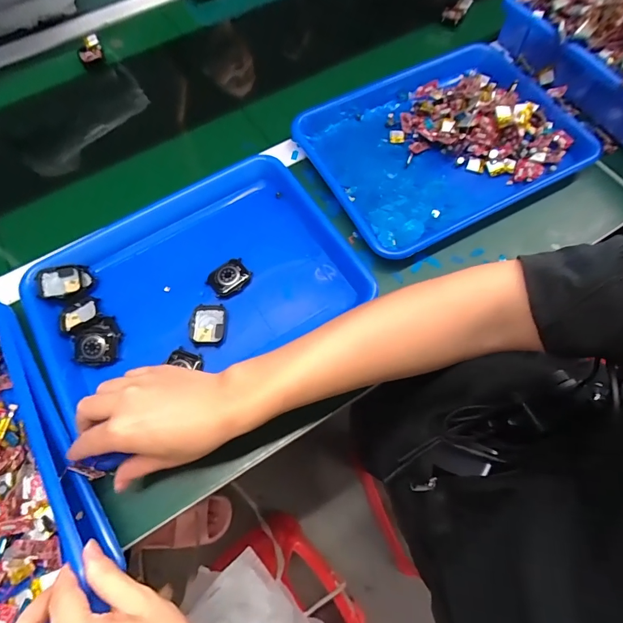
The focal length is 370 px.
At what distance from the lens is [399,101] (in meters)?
0.537

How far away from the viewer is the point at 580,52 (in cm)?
49.4

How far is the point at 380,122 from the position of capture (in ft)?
1.723

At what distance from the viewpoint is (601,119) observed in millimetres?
511

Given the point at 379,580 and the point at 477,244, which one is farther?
the point at 379,580

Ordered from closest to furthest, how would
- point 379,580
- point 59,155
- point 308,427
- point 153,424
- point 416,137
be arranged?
point 153,424 < point 308,427 < point 416,137 < point 59,155 < point 379,580

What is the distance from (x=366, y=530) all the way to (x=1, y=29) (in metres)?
1.240

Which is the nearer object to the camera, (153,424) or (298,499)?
(153,424)

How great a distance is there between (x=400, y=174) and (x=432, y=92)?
143 millimetres

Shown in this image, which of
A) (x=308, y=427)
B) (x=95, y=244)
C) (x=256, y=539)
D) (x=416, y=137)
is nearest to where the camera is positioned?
(x=308, y=427)

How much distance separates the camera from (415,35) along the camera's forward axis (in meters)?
0.605

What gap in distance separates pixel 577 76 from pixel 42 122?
2.802 ft

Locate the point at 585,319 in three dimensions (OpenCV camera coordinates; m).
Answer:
(0.188, 0.005, 0.258)

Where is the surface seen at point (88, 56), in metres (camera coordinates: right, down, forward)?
(-0.347, -0.395, 0.581)

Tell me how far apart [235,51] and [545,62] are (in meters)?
0.910

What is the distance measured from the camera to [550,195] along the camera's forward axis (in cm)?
46.7

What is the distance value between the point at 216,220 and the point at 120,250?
11.7 cm

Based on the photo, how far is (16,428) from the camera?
0.336 meters

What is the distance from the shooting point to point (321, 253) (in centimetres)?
44.2

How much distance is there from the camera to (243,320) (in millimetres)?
412

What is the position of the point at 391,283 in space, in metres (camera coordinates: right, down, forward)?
(0.093, -0.033, 0.440)

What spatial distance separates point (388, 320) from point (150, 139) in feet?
3.452

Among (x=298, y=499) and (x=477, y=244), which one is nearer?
(x=477, y=244)
